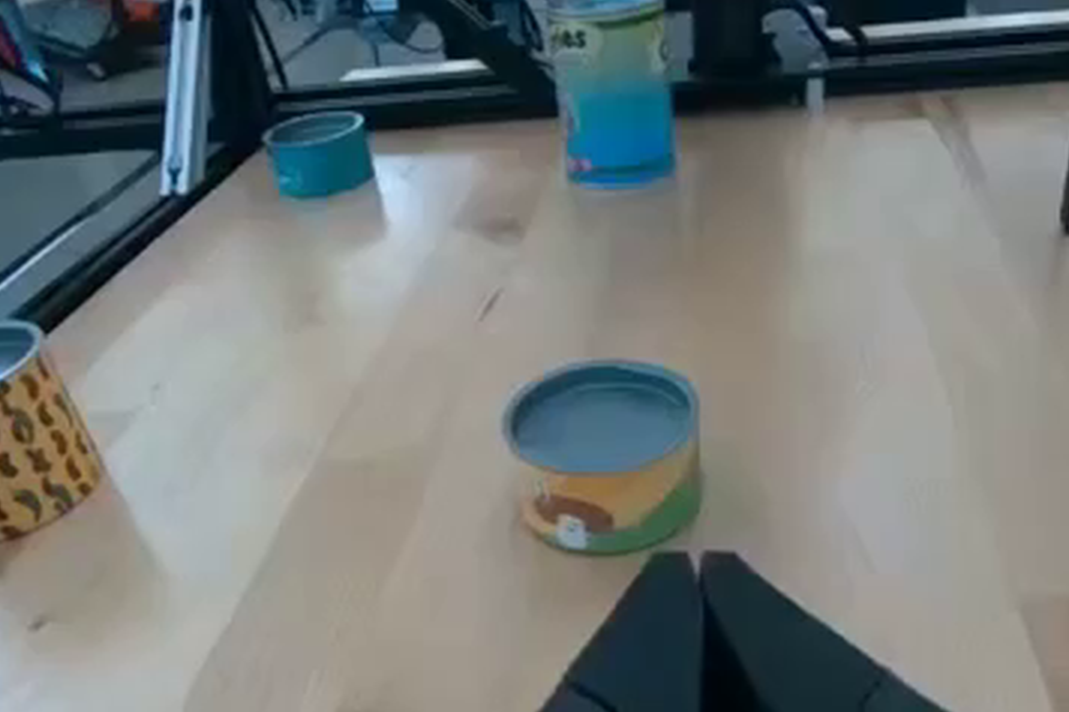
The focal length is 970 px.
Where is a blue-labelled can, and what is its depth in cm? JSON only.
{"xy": [605, 22], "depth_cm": 52.0}
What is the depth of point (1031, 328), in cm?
39.6
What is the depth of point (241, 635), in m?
0.296
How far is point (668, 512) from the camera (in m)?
0.306
